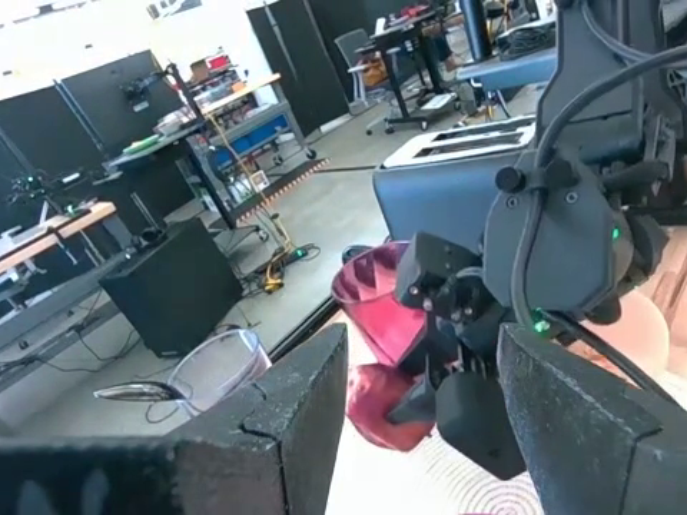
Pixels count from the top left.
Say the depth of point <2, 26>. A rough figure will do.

393 cm

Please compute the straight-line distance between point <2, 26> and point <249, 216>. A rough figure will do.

243 cm

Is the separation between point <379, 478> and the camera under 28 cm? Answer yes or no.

No

